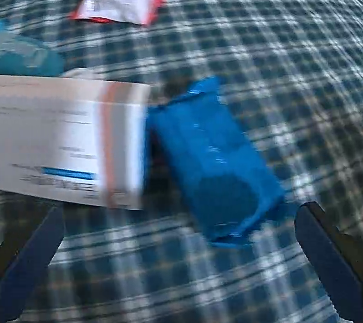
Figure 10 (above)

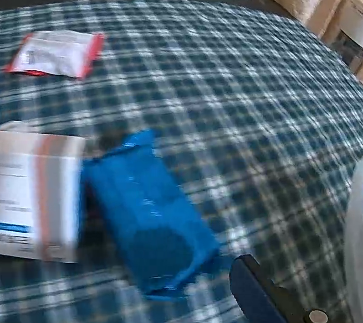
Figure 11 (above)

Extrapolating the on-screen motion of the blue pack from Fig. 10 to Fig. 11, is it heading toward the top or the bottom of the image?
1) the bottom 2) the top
1)
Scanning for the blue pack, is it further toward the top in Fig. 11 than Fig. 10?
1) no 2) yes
1)
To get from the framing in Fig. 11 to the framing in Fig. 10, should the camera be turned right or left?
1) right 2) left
2)
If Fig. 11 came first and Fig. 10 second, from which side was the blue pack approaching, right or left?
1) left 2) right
1)
